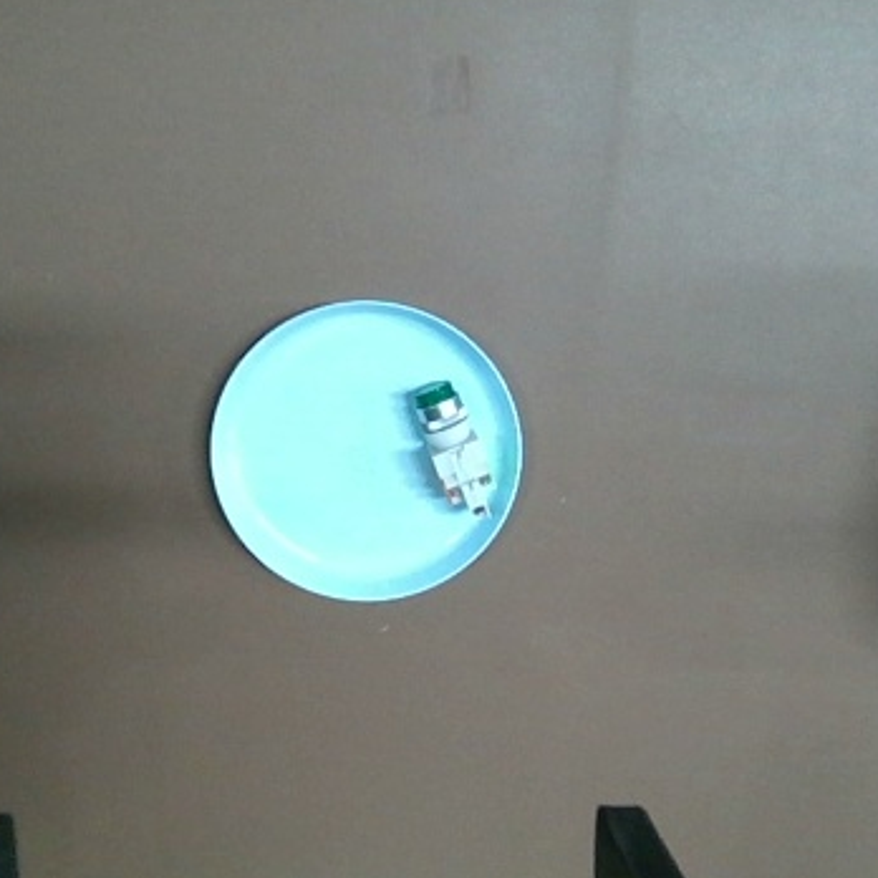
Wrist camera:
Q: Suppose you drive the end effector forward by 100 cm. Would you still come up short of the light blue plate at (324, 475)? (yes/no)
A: no
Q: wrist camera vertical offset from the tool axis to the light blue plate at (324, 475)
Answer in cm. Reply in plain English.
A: Looking through the wrist camera, the vertical separation between the gripper's forward line and the light blue plate at (324, 475) is 1.6 cm up.
